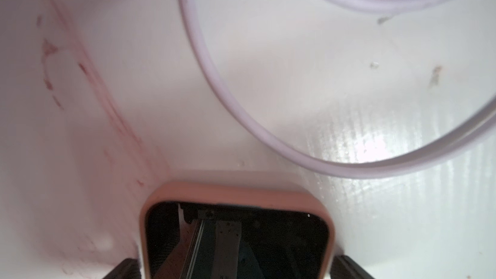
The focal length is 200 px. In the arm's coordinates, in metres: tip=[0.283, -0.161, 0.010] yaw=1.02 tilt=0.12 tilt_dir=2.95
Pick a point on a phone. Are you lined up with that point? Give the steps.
Phone: pixel (238, 247)
Going straight down, the gripper lands at: (236, 266)
Error right in the image ≈ 0.001 m
Error up in the image ≈ 0.017 m
Image right, in the arm's axes = (cos(yaw), sin(yaw)) = (cos(1.02), sin(1.02)) = (0.523, 0.852)
Image up, in the arm's axes = (-sin(yaw), cos(yaw)) = (-0.852, 0.523)
Move = error right * image right + error up * image up = 0.001 * (0.523, 0.852) + 0.017 * (-0.852, 0.523) = (-0.014, 0.010) m
Goal = tip + move = (0.283, -0.161) + (-0.014, 0.010) = (0.269, -0.151) m
Length of the move = sqrt((-0.014)^2 + 0.010^2) = 0.017 m
Lined up (within 0.02 m)? 0.017 < 0.02, so yes
